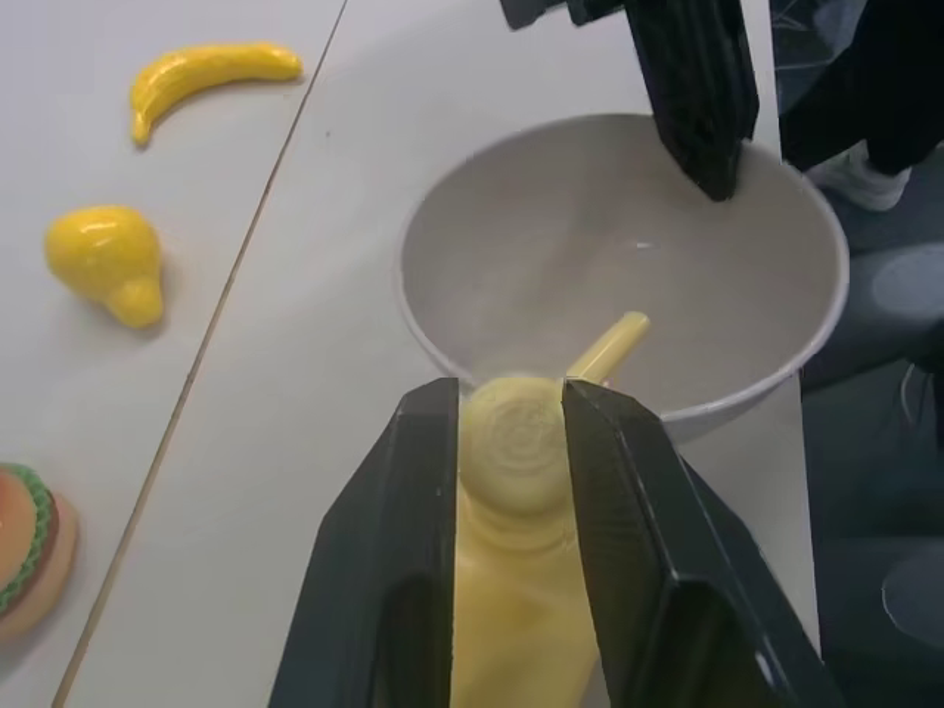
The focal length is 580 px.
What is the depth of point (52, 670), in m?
0.240
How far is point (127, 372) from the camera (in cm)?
31.2
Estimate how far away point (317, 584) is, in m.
0.060
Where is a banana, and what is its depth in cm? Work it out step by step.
Position in the image: (192, 70)
Edge pixels: (131, 109), (276, 45)
Size in pixels = sqrt((276 - 131)^2 + (109 - 45)^2) = 158 px
Real size: about 11.3 cm
Depth = focal length * real size / size in pixels = 580 * 11.3 / 158 = 41.5 cm
